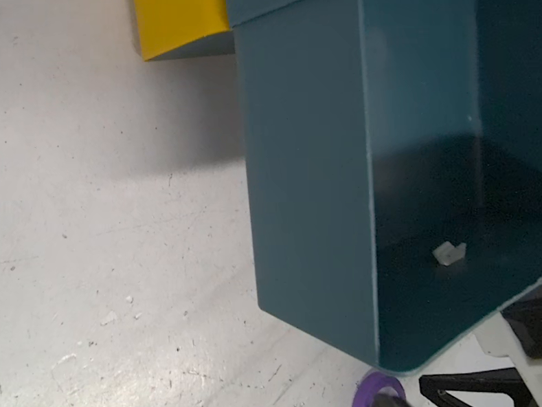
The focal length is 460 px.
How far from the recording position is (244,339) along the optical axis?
30.5 centimetres

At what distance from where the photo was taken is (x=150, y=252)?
25.1 cm

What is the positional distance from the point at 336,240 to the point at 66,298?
0.14m

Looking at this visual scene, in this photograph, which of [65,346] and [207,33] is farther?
[65,346]

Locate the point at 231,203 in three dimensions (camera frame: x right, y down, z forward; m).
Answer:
(-0.026, 0.000, 0.289)

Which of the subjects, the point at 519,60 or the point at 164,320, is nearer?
the point at 164,320

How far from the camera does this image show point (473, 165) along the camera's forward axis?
0.32 metres

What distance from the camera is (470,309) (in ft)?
0.69

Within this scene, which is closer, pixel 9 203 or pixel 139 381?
pixel 9 203

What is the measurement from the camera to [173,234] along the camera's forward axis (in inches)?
10.24

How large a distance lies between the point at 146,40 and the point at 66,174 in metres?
0.07

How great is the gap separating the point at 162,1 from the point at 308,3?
0.270ft

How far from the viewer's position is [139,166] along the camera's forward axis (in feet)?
0.79

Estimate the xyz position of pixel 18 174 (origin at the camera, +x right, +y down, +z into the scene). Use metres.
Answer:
(-0.118, -0.012, 0.195)

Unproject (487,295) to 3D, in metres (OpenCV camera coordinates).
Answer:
(0.082, 0.033, 0.219)

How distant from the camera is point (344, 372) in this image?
1.233 ft

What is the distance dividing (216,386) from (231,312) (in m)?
0.04

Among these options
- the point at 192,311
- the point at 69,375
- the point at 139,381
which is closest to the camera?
the point at 69,375

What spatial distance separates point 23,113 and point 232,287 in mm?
159

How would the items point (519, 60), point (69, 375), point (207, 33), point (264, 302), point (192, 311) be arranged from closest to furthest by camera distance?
point (207, 33) → point (264, 302) → point (69, 375) → point (192, 311) → point (519, 60)

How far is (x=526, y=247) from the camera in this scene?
26.8cm

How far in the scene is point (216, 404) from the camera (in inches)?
11.50

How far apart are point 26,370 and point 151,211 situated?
0.317 ft
